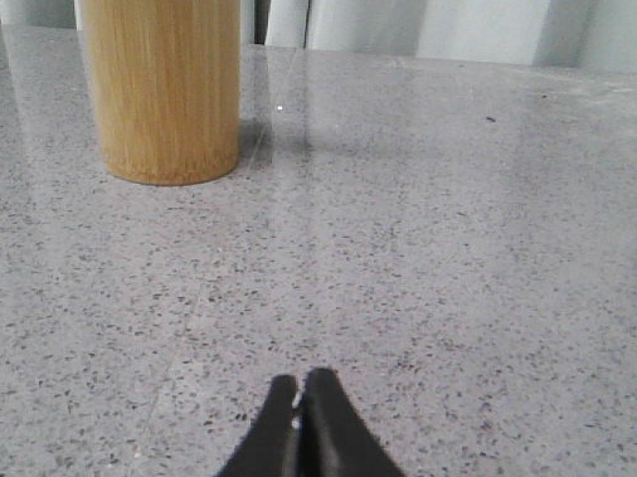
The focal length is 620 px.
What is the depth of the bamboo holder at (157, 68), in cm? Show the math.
True span: about 7.9 cm
Edge pixels: (88, 74), (239, 74)
Span in pixels = 239 - 88 = 151 px
Distance from the camera = focal length * true span / span in pixels = 620 * 7.9 / 151 = 32.4 cm
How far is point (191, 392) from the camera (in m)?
0.206
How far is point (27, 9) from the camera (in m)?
0.665
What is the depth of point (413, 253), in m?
0.293
